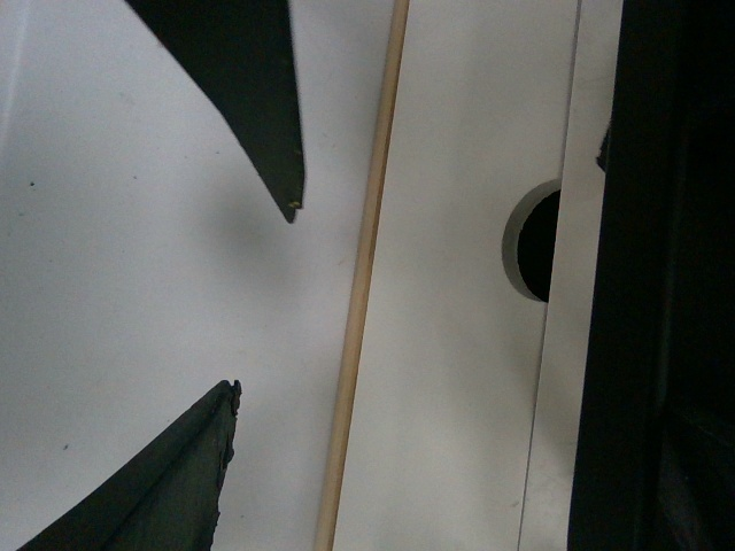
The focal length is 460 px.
measured depth of the spot at column 53, row 31 (centimetres) = 16.5
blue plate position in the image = not in view
the half-round notch distance to camera (centimetres) = 14.7
